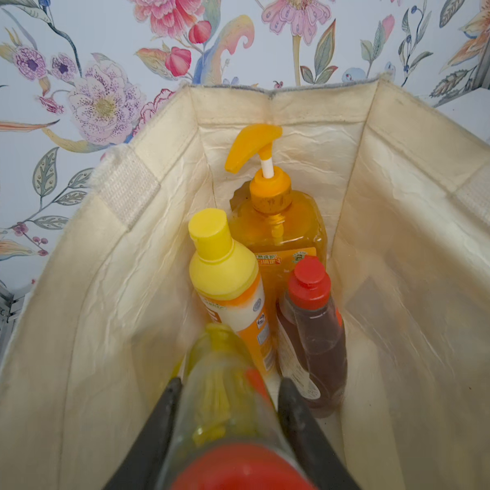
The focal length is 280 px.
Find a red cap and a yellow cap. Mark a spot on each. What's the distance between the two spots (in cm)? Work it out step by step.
Red cap: pixel (308, 281), depth ≈ 18.1 cm
Yellow cap: pixel (208, 227), depth ≈ 18.3 cm
Difference across the image ≈ 7.4 cm
Depth difference = 18.3 - 18.1 = 0.2 cm
Total distance = sqrt(difference across the image^2 + depth difference^2) = sqrt(7.4^2 + 0.2^2) = 7.4 cm
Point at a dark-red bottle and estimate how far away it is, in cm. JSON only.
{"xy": [311, 334], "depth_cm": 20.2}
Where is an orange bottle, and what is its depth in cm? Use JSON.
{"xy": [276, 223], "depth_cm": 23.6}
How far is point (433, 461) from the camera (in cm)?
21.0
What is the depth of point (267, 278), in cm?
24.9
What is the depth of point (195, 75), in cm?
46.1
